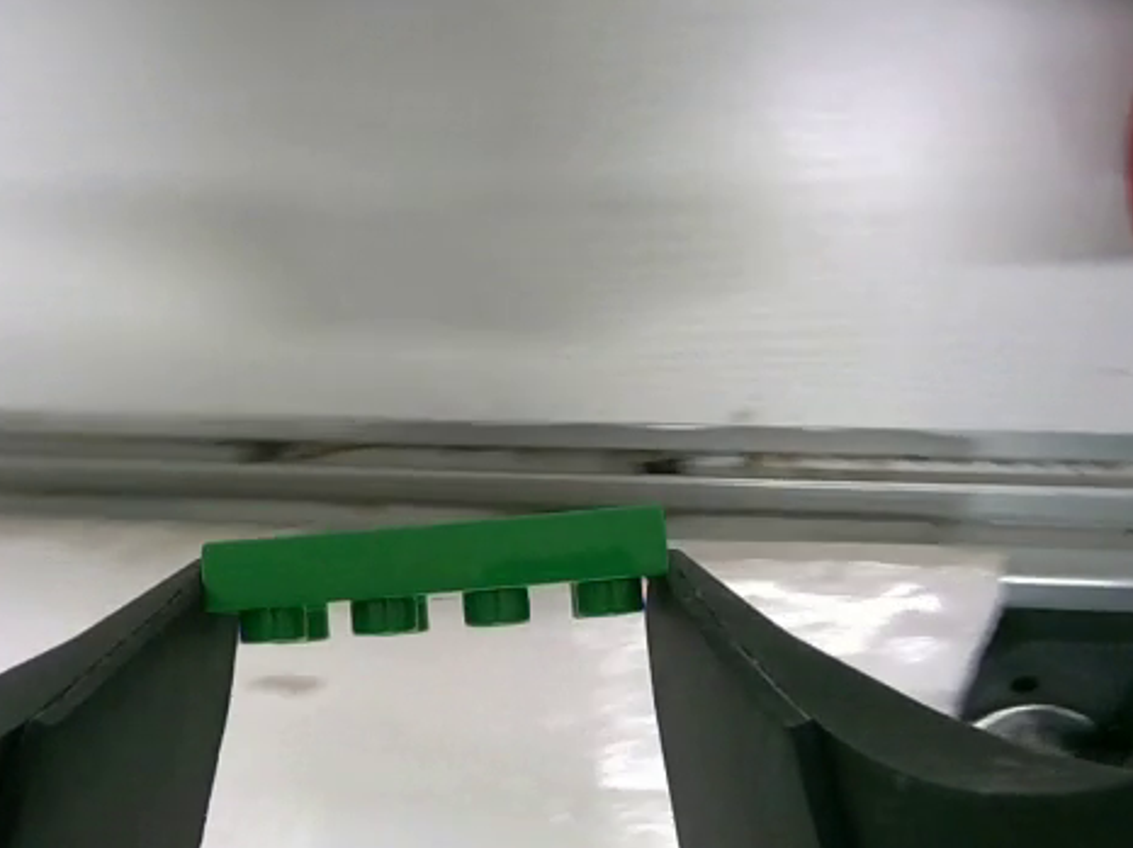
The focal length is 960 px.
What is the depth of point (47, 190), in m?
0.181
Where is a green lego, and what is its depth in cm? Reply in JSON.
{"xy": [280, 581], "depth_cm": 13.3}
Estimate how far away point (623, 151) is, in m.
0.163
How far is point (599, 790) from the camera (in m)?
0.280
